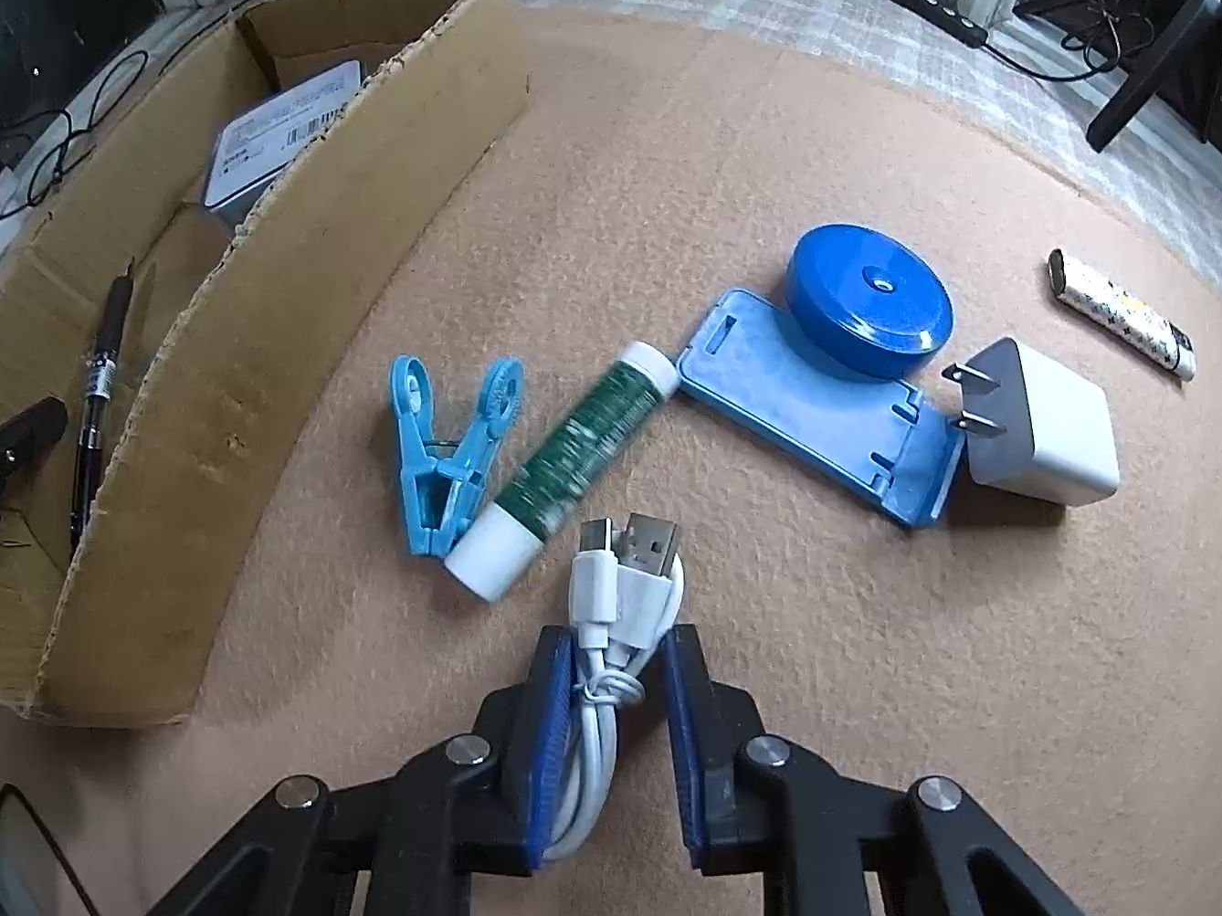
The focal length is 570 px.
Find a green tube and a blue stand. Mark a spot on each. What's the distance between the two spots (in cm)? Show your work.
Green tube: pixel (564, 471), depth ≈ 12.7 cm
Blue stand: pixel (816, 412), depth ≈ 13.5 cm
Gap in the image plane ≈ 6.4 cm
Depth gap = 13.5 − 12.7 = 0.8 cm
Distance = √(gap in the image plane² + depth gap²) = √(6.4² + 0.8²) = 6.4 cm
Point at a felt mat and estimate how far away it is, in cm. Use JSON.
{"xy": [797, 165], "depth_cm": 16.6}
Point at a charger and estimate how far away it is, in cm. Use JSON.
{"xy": [1039, 426], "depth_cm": 10.4}
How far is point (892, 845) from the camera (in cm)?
6.1
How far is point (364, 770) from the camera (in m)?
0.120
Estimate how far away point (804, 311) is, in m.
0.135
